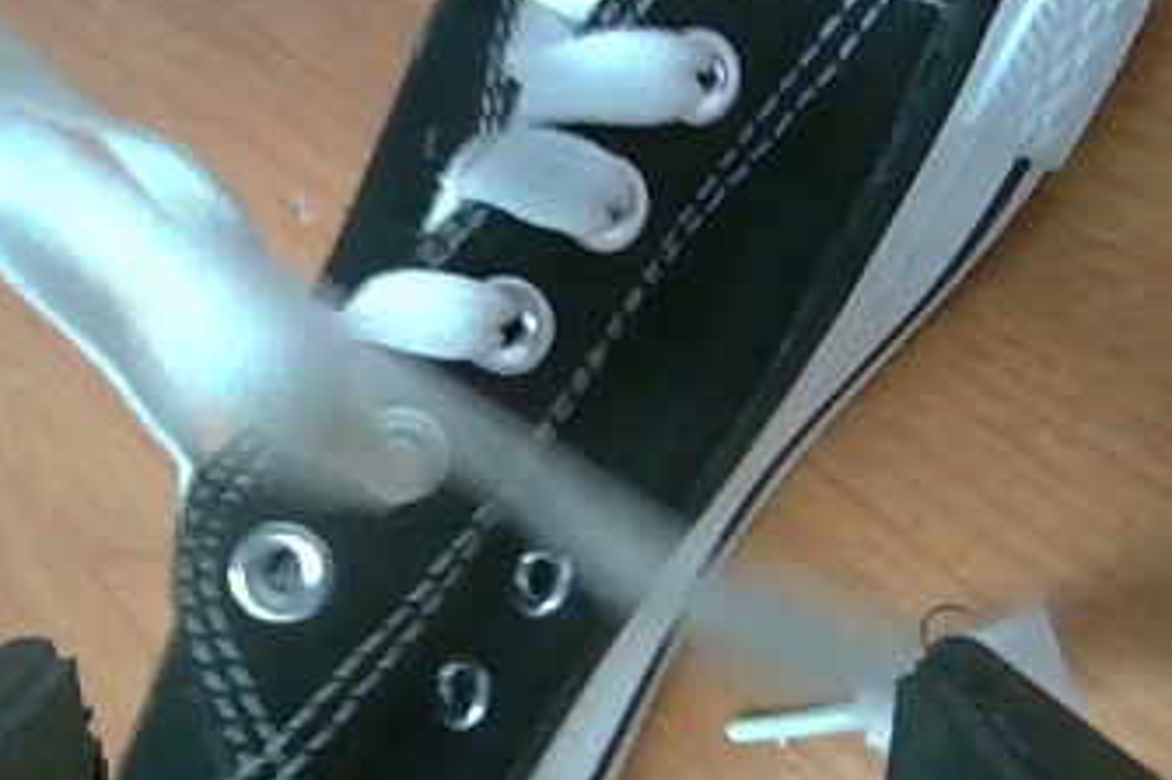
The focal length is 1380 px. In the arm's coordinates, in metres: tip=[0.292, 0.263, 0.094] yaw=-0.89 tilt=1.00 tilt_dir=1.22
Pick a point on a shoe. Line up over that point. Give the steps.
Shoe: at (823, 194)
Spot straight below the gripper: (948, 726)
Error right in the picture: about 0.005 m (measured in the arm's xy plane; from this camera angle, the point appears left of the landing spot)
Error up in the picture: about 0.054 m
Picture right, in the arm's axes = (cos(yaw), sin(yaw)) = (cos(-0.89), sin(-0.89)) = (0.629, -0.777)
Picture up, in the arm's axes = (-sin(yaw), cos(yaw)) = (0.777, 0.629)
Move = error right * picture right + error up * picture up = 0.005 * (0.629, -0.777) + 0.054 * (0.777, 0.629) = (0.045, 0.030) m
New position = tip + move = (0.292, 0.263) + (0.045, 0.030) = (0.337, 0.293) m
Length of the move = sqrt(0.045^2 + 0.030^2) = 0.054 m
Lined up to begin with (within 0.02 m)? 0.054 >= 0.02, so no
